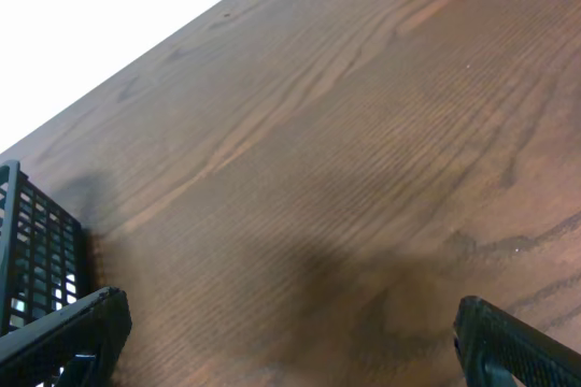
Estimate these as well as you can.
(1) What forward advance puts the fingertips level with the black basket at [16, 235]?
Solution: 0.135 meters
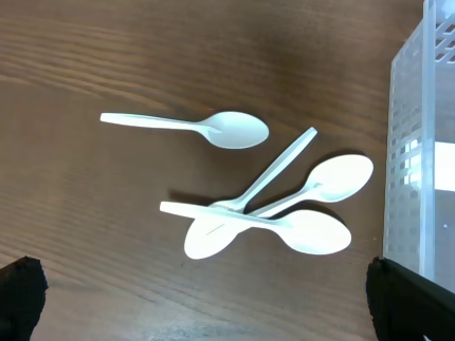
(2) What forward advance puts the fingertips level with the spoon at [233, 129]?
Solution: 0.238 meters
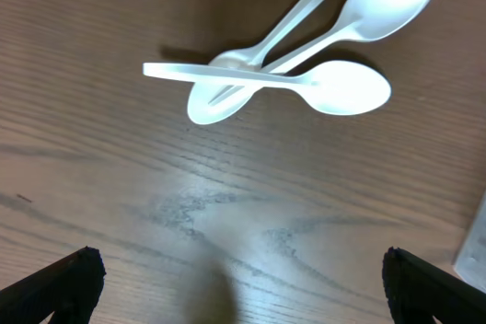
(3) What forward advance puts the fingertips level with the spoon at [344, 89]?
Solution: 0.142 meters
